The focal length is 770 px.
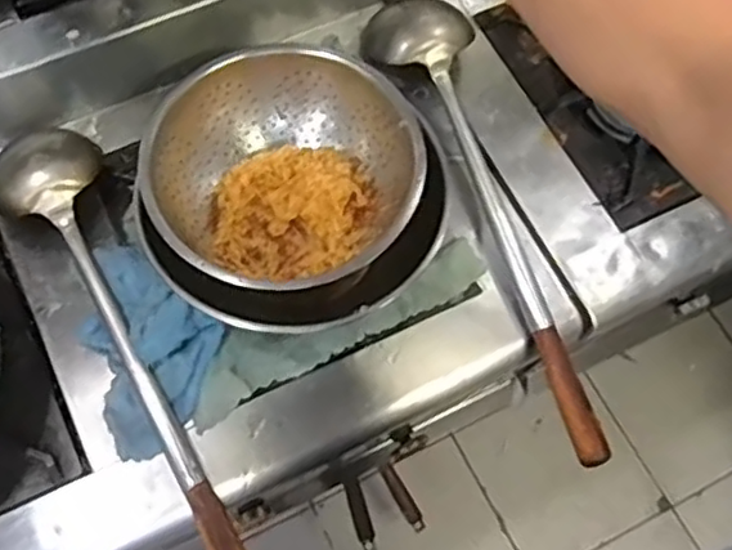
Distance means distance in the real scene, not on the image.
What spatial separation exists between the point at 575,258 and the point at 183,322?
0.399 metres

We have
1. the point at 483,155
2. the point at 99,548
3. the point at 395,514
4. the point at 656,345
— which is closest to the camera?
the point at 483,155

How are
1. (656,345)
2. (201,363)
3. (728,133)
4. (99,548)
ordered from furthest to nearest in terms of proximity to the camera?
(656,345), (99,548), (201,363), (728,133)

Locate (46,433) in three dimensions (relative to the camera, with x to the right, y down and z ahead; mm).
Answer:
(-289, 144, 673)

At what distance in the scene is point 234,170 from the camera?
74.9cm

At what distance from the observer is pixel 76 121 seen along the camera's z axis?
80.1cm

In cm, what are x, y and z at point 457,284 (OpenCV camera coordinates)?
(8.8, 0.9, 76.8)

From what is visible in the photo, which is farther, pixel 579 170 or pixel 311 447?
pixel 579 170

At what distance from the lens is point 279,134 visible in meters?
0.773

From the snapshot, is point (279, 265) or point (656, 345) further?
point (656, 345)

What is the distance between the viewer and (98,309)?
0.708 metres

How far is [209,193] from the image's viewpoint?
29.56 inches

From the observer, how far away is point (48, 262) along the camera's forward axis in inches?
29.09

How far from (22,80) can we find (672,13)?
24.67 inches

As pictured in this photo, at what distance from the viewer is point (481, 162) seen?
80.4 centimetres

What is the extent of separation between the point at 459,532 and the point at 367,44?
95.8 cm

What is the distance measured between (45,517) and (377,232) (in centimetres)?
80.9

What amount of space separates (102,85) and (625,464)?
1224mm

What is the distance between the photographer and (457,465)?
1.494 metres

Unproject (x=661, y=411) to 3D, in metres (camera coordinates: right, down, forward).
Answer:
(0.577, 0.269, 1.572)

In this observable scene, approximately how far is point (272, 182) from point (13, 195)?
9.91 inches

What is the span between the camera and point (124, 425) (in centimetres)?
68.9

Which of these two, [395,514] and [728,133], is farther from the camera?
[395,514]
